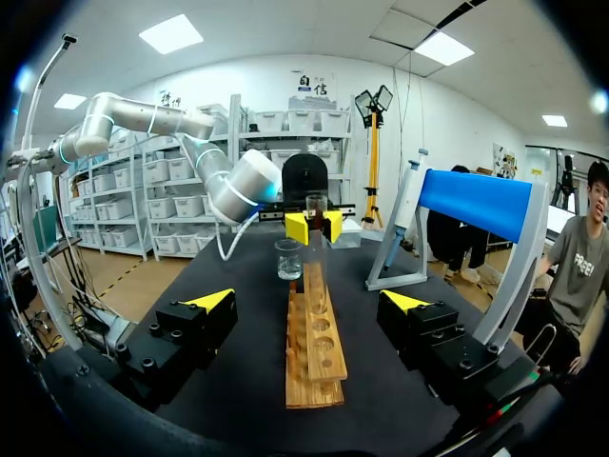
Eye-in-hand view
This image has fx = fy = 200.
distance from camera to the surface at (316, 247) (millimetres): 213
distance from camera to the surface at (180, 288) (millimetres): 395
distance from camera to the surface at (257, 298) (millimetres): 390
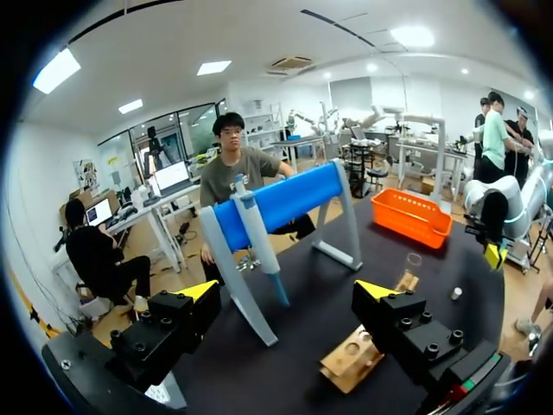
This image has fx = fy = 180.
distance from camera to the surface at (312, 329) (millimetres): 320
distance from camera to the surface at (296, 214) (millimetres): 314
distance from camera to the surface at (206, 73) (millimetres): 2695
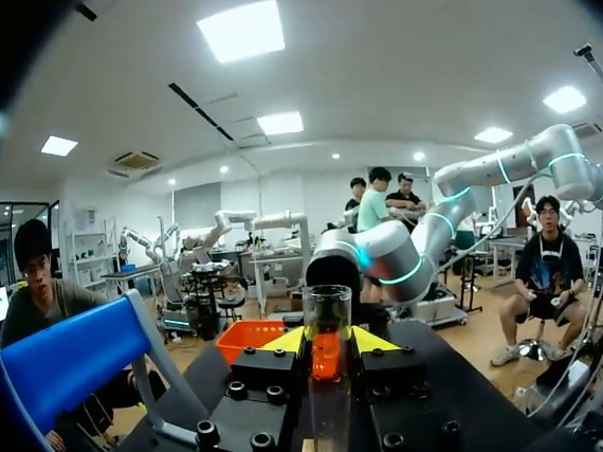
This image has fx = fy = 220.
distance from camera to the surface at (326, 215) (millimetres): 5264
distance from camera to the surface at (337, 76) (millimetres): 1960
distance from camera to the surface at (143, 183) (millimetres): 4211
